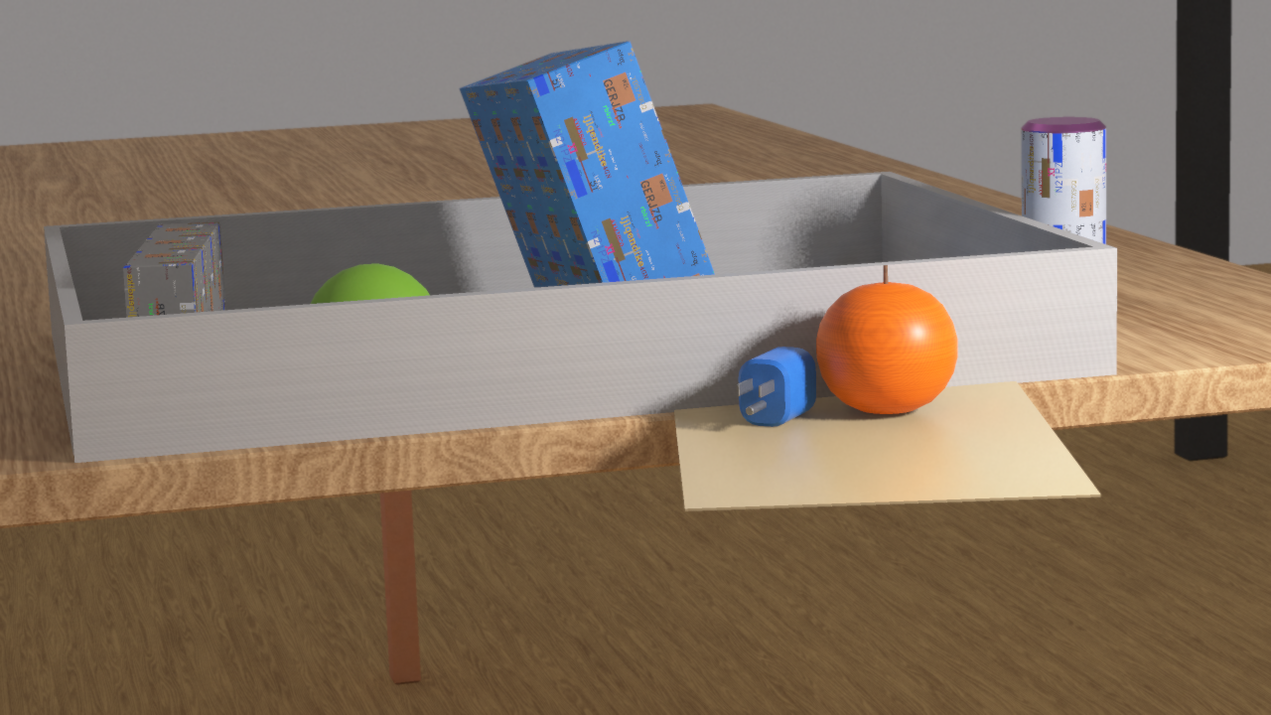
Input: depth of the box at pixel (586,170)
I need it in cm.
Output: ~153 centimetres
Input: What depth would a depth sensor at the camera report for the charger at pixel (776,386)? I need it in cm.
Output: ~144 centimetres
Input: Range to the surface at (331,582)? I need it in cm.
Output: ~412 centimetres
Input: Tell me the distance from the camera to the surface at (211,543). I need it in cm.
Output: ~437 centimetres
Input: Checking: how far is the charger at pixel (776,386) from the box at pixel (586,170)? I need it in cm.
Output: ~18 centimetres
Input: Looking at this photo, is the surface at (586,68) farther from the camera than the surface at (1058,513)?
Output: no
Input: Less than 700 centimetres from the camera: is that where the surface at (916,512) is?
Output: yes
